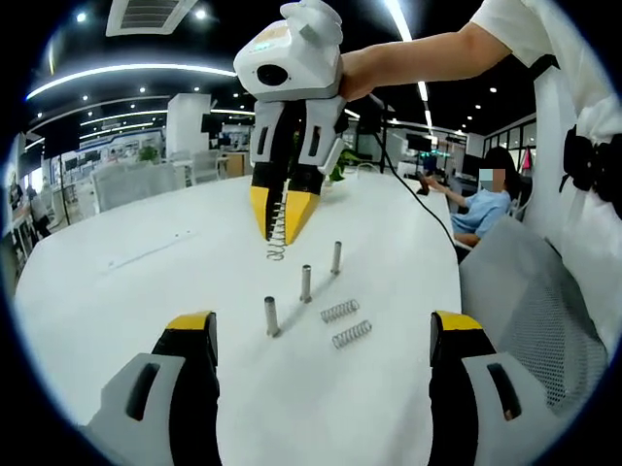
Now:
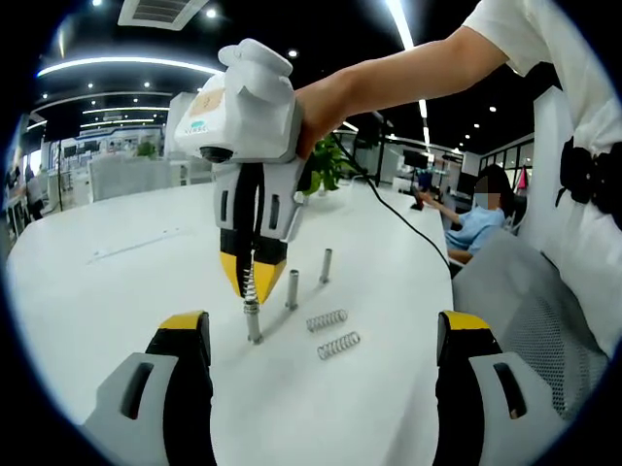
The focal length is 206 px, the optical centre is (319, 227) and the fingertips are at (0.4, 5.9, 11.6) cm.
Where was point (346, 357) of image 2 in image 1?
[359, 345]
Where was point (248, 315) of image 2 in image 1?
[267, 311]
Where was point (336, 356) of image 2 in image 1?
[350, 345]
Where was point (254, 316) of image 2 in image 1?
[272, 311]
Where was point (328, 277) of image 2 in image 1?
[338, 269]
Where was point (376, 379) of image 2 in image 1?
[388, 364]
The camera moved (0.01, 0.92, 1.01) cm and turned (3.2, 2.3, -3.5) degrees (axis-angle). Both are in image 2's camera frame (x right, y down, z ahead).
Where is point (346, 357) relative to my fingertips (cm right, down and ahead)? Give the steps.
Same point in image 1: (359, 345)
Lens distortion: too large to triangulate
Depth by eye ~ 19.6 cm
Right of the camera ~ 3.0 cm
Down from the camera ~ 14.5 cm
From the fingertips = (right, down, depth) - fingertips = (3.0, 14.5, 19.6) - (0.4, 5.9, 11.6) = (2.6, 8.6, 8.0) cm
Would closing now pinch that exact spot? no
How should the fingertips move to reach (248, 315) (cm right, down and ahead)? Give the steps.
Same point in image 1: (267, 311)
Lens distortion: too large to triangulate
Depth by eye ~ 18.3 cm
Right of the camera ~ -7.1 cm
Down from the camera ~ 8.7 cm
From the fingertips = (right, down, depth) - fingertips = (-7.1, 8.7, 18.3) - (0.4, 5.9, 11.6) = (-7.5, 2.8, 6.7) cm
Would closing now pinch that exact spot? no
